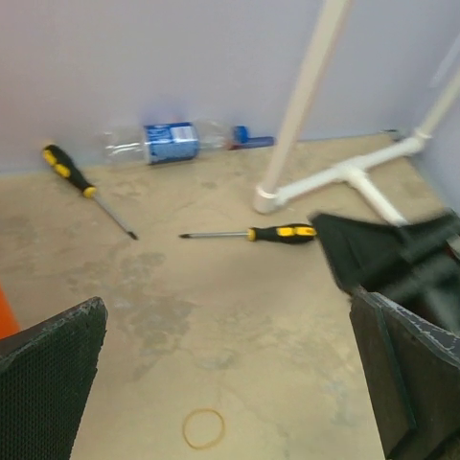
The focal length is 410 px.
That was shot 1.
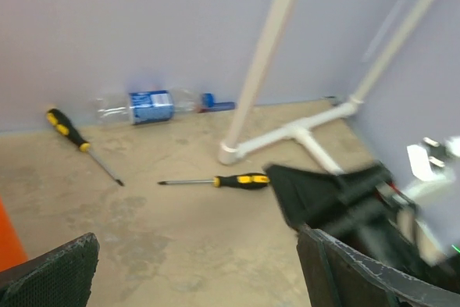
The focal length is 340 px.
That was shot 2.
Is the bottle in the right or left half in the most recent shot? Left.
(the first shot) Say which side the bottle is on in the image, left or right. Left.
